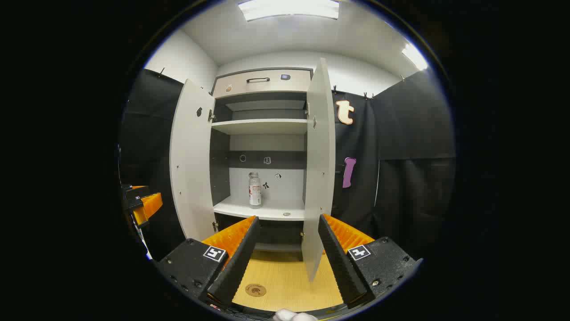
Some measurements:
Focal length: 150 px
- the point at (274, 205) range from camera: 171 millimeters
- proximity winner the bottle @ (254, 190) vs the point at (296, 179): the bottle @ (254, 190)
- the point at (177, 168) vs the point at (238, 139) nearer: the point at (177, 168)
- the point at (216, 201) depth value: 156 millimeters
